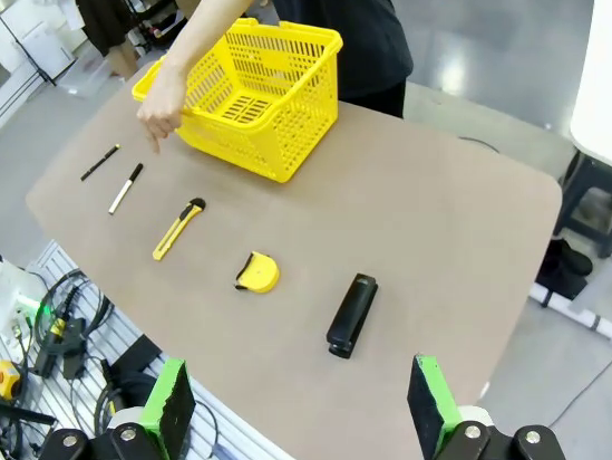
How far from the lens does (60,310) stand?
886 mm

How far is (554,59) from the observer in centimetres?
201.0

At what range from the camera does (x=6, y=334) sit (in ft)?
2.73

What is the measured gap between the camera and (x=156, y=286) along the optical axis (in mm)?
690

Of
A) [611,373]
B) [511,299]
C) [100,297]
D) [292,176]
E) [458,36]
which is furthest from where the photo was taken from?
[458,36]

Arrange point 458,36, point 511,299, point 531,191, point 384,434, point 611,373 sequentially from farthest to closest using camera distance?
point 458,36 → point 611,373 → point 531,191 → point 511,299 → point 384,434

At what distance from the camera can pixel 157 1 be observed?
101.53 inches

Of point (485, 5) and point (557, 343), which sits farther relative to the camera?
point (485, 5)

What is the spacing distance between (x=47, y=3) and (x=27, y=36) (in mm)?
2042

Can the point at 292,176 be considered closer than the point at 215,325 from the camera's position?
No

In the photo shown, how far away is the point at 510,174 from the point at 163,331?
651 millimetres

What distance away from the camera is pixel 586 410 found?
1129 millimetres

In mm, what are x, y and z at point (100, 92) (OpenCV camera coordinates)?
(-1707, -1163, 2948)

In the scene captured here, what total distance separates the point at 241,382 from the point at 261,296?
5.50 inches

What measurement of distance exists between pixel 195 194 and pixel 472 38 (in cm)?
224.9

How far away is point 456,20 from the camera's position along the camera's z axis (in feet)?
7.74

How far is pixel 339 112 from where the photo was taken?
80.0 centimetres

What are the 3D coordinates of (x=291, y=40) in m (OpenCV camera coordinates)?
(-0.025, -0.352, 0.698)

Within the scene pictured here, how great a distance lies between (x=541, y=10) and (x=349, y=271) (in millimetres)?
2868

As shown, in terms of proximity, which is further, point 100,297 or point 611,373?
point 611,373

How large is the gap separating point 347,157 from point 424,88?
5.222 ft

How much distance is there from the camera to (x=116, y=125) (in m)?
1.00

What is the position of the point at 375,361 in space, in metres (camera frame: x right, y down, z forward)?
(0.097, 0.182, 0.537)
